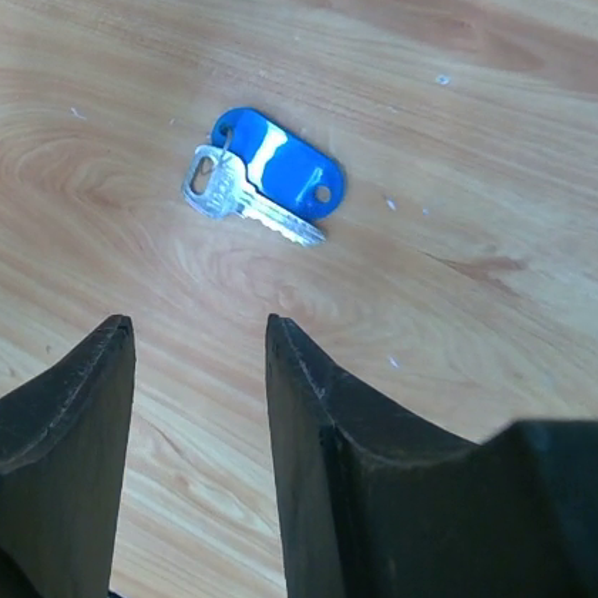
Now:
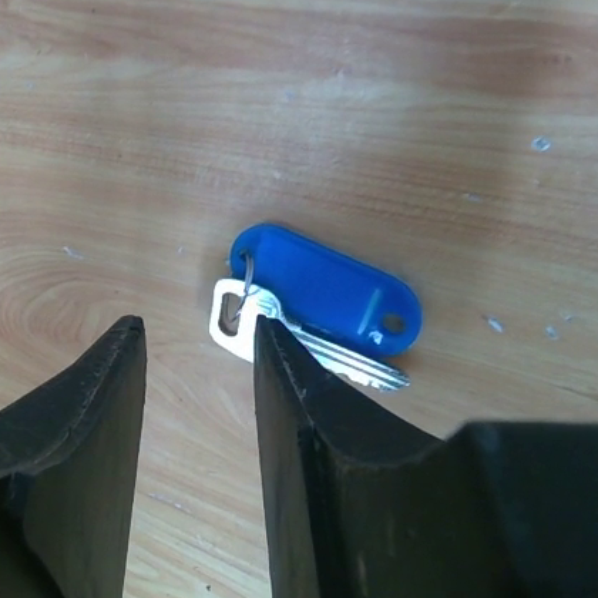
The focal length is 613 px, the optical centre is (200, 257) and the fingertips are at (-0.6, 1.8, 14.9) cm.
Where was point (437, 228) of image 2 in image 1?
[365, 128]
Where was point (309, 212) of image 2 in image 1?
[279, 105]
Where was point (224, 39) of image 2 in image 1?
out of view
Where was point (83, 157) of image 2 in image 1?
[109, 35]
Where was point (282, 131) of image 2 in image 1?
[272, 41]
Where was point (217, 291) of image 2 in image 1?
[196, 155]
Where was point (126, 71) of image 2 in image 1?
out of view
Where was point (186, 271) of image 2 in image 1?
[172, 140]
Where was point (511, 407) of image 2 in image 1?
[391, 268]
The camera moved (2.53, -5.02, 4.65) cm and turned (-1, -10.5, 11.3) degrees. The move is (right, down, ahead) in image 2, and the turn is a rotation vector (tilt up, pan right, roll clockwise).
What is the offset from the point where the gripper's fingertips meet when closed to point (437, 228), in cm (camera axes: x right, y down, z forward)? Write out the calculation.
Match in image 1: (365, 128)
Lens distortion: small
With the camera's turn undone = (365, 128) rotated by (1, 10.5, -11.3) degrees = (461, 64)
Shift in y = 64 - 228 = -164 px
Pixels from centre = 64 - 257 = -193 px
Depth = (focal length * move down - pixels from centre * move ahead) / shift = (613 * (-5.02) - (-193) * 4.65) / (-164) = (-3077.26 - (-897.45)) / (-164) = -2179.81 / (-164) = 13.3 cm
Right of the camera = (x - centre x) * depth / focal length = (437 - 200) * 13.3 / 613 = 5.1 cm
Down from the camera = (y - centre y) * depth / focal length = (228 - 257) * 13.3 / 613 = -0.6 cm
Offset = (right, down, depth) - fingertips = (5.1, -0.6, 13.3) - (-0.6, 1.8, 14.9) = (5.7, -2.4, -1.6) cm
Between the fingers? no
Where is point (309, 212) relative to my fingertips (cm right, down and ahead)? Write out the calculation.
Match in image 1: (279, 105)
Lens distortion: small
With the camera's turn undone = (279, 105) rotated by (1, 10.5, -11.3) degrees = (363, 63)
Shift in y = 63 - 212 = -149 px
Pixels from centre = 63 - 257 = -194 px
Depth = (focal length * move down - pixels from centre * move ahead) / shift = (613 * (-5.02) - (-194) * 4.65) / (-149) = (-3077.26 - (-902.1)) / (-149) = -2175.16 / (-149) = 14.6 cm
Right of the camera = (x - centre x) * depth / focal length = (309 - 200) * 14.6 / 613 = 2.6 cm
Down from the camera = (y - centre y) * depth / focal length = (212 - 257) * 14.6 / 613 = -1.1 cm
Offset = (right, down, depth) - fingertips = (2.6, -1.1, 14.6) - (-0.6, 1.8, 14.9) = (3.2, -2.9, -0.3) cm
Between the fingers? no
